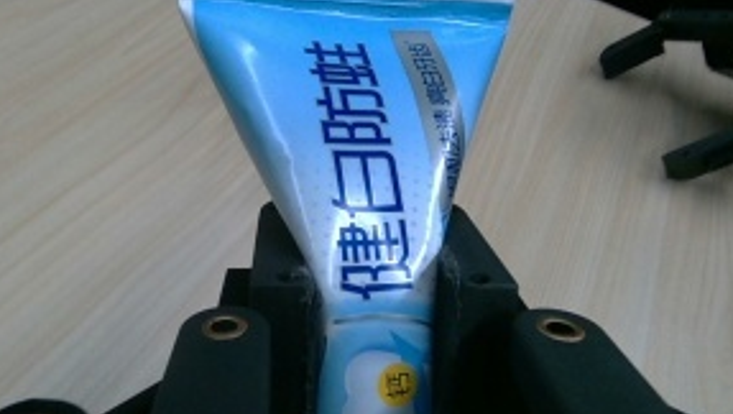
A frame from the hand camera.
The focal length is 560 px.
The camera sees the toothpaste tube at (369, 136) at a depth of 8.9 centimeters.
Looking at the spot at pixel (389, 16) and the spot at pixel (6, 361), the camera sits closer to the spot at pixel (389, 16).
The distance from the camera to the spot at pixel (708, 34) is 36.5 centimeters.
Weighing the spot at pixel (555, 106) against the spot at pixel (215, 236) for camera distance, the nearer is the spot at pixel (215, 236).
